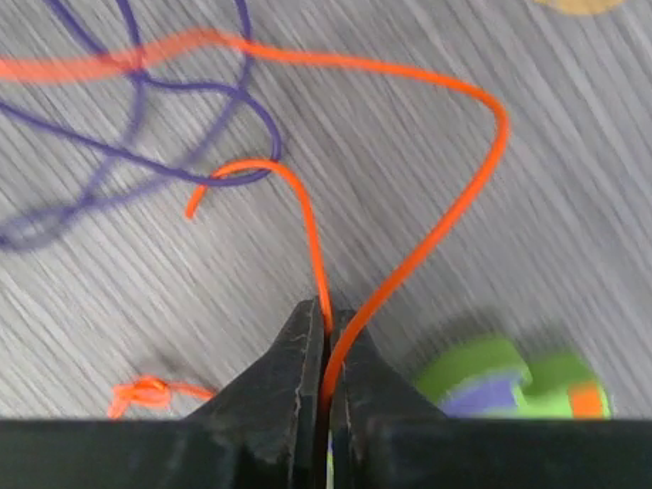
Q: distance between the spot at pixel x=641, y=280 and the spot at pixel x=299, y=101? I need it in cm.
Answer: 9.4
Quick one: depth of the spot at pixel x=111, y=304? I need it in cm.
Answer: 15.2
Please give distance of the spot at pixel x=639, y=385 from the spot at pixel x=516, y=259. I need it in cm.
Answer: 4.9
Is it more than 27 centimeters from the camera to the spot at pixel x=178, y=61? Yes or no?
Answer: No.
How far does the spot at pixel x=516, y=259 lie from the point of view of this shot? I need it in cm.
Answer: 14.8
I need the actual distance from the spot at pixel x=178, y=61 to the spot at pixel x=111, y=304, not the on-screen one. I need it in cm.
Answer: 6.1
